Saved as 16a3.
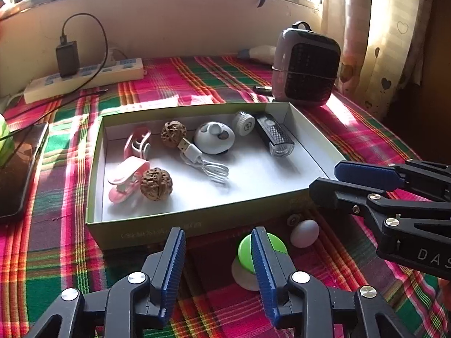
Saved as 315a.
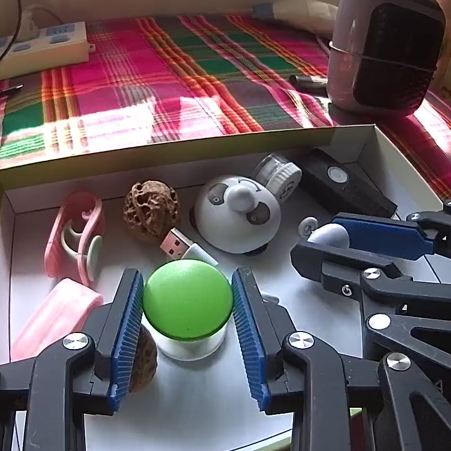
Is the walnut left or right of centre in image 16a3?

left

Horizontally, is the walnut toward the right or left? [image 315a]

left

